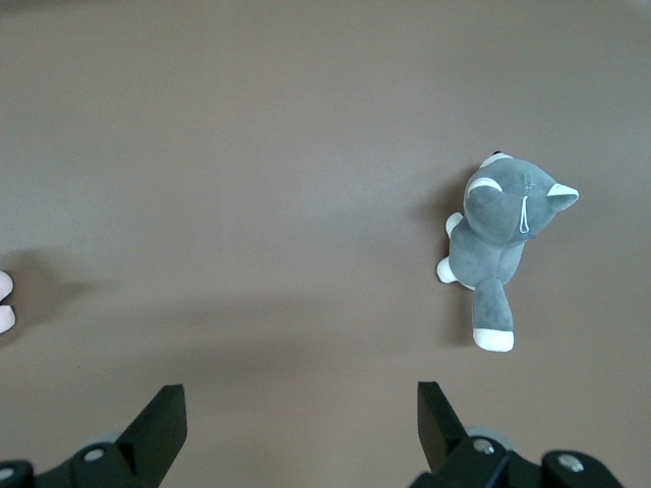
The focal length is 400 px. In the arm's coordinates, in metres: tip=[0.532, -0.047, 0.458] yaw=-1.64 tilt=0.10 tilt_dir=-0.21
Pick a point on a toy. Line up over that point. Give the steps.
Toy: at (512, 198)
Going straight down, the gripper lands at: (314, 277)
Gap right in the picture ≈ 0.249 m
Gap up in the picture ≈ 0.108 m
Picture right, in the arm's axes = (cos(yaw), sin(yaw)) = (cos(-1.64), sin(-1.64)) = (-0.069, -0.998)
Picture up, in the arm's axes = (-sin(yaw), cos(yaw)) = (0.998, -0.069)
Move = gap right × picture right + gap up × picture up = 0.249 × (-0.069, -0.998) + 0.108 × (0.998, -0.069) = (0.091, -0.256) m
Goal = tip + move = (0.532, -0.047) + (0.091, -0.256) = (0.623, -0.303) m
Length of the move = √(0.091² + (-0.256)²) = 0.272 m
Lined up to begin with (within 0.02 m)? 0.272 ≥ 0.02, so no
